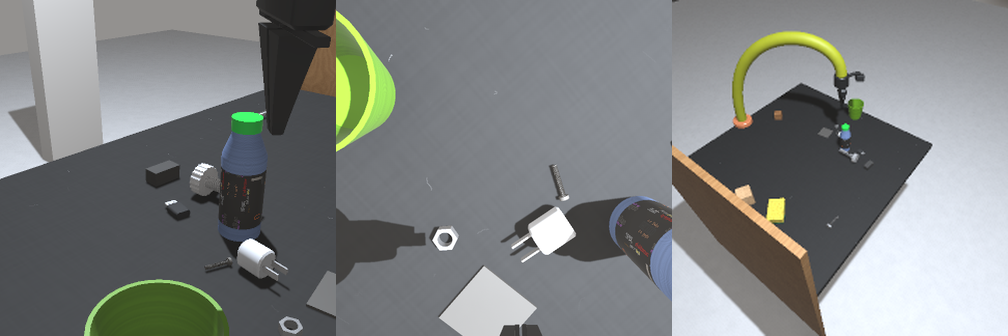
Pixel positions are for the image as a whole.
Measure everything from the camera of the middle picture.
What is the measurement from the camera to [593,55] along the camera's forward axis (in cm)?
25.8

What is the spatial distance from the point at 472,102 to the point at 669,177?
0.161m

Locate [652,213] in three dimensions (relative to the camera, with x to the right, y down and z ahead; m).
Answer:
(0.096, 0.029, 0.226)

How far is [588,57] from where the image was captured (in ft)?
0.848

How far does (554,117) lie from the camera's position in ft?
0.865

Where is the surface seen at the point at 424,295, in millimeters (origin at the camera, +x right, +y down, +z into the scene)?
(-61, 99, 280)

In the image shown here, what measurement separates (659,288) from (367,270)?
0.208 m

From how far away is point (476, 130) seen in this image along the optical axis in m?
0.264

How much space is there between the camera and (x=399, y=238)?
274mm

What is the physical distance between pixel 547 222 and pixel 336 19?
0.569 ft

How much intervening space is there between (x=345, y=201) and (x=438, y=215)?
69mm

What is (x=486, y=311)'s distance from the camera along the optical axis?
0.917 ft

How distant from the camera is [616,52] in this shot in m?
0.258

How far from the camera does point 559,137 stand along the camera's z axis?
0.266 meters

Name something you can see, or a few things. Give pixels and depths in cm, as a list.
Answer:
- tile (486, 307): 27.9 cm
- nut (444, 245): 26.9 cm
- bolt (560, 185): 26.5 cm
- plug (547, 233): 24.6 cm
